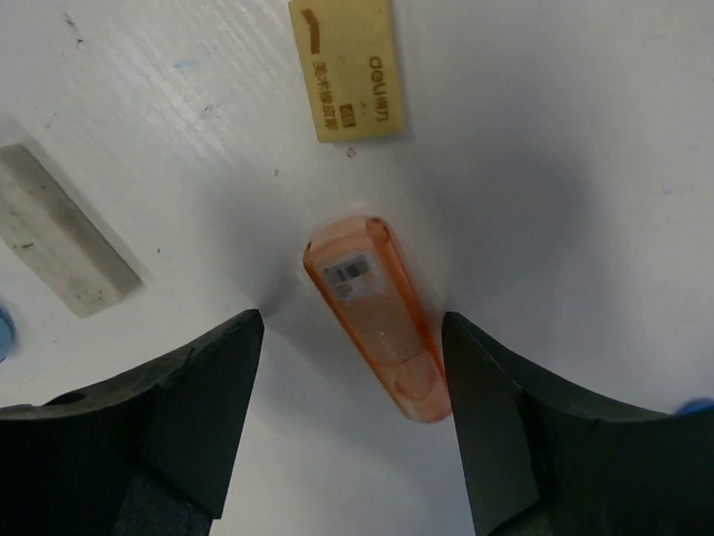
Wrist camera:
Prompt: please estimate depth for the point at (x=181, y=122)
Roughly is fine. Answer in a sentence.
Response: The distance between the lens and the point at (x=181, y=122) is 12 centimeters.

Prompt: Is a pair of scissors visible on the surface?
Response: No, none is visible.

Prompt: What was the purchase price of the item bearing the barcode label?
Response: The purchase price cannot be determined from this photo.

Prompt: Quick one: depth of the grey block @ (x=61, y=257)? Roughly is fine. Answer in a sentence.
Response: In camera coordinates, the grey block @ (x=61, y=257) has a depth of 13 centimeters.

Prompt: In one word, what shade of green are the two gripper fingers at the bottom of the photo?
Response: Black

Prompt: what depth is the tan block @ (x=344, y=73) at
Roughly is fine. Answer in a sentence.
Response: As far as I can tell, the tan block @ (x=344, y=73) is 10 centimeters from the camera.

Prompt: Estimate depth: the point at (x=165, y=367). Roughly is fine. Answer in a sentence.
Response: From the lens, the point at (x=165, y=367) is about 9 centimeters away.

